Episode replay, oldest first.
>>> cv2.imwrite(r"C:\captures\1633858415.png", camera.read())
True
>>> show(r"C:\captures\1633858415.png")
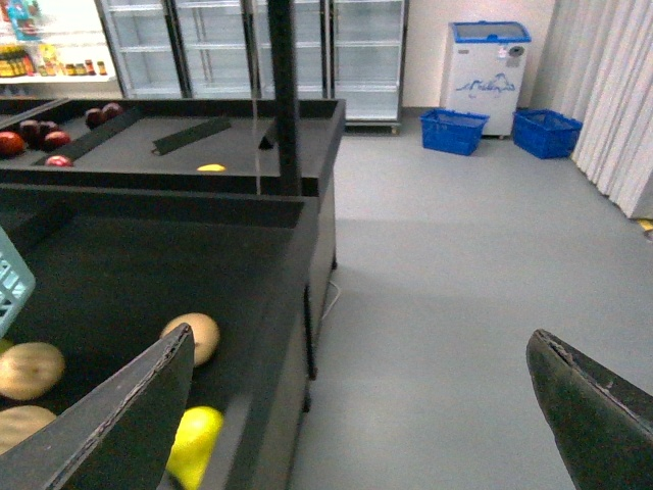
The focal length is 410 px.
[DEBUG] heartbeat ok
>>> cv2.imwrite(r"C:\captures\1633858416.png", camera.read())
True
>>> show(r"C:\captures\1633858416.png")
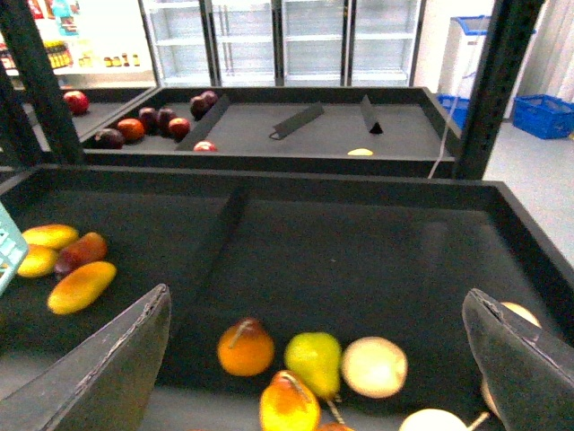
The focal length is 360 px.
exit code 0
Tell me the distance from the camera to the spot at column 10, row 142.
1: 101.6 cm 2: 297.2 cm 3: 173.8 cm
1
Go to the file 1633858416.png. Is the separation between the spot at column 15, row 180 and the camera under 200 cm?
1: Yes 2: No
1
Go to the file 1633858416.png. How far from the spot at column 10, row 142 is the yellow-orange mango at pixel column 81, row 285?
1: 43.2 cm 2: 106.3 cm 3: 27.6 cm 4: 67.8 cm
4
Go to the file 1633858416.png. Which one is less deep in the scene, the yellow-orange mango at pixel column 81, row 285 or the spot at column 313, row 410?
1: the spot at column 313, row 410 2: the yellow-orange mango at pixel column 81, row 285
1
